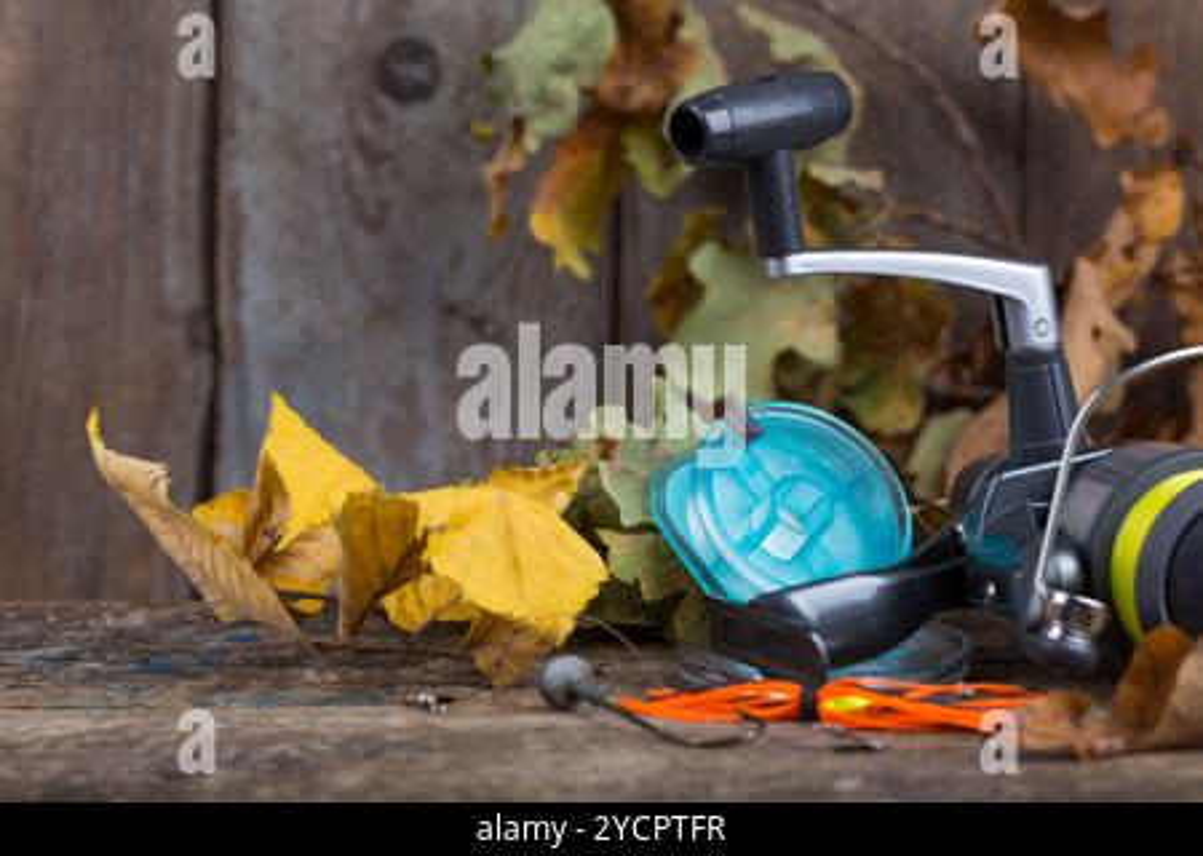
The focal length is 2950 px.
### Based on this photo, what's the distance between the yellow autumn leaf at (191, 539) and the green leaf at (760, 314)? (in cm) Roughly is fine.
Roughly 26 centimetres.

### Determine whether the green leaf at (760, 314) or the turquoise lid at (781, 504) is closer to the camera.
The turquoise lid.

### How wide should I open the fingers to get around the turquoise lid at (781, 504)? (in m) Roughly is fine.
Roughly 0.06 metres.

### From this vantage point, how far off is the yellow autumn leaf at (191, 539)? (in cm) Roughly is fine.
Roughly 68 centimetres.

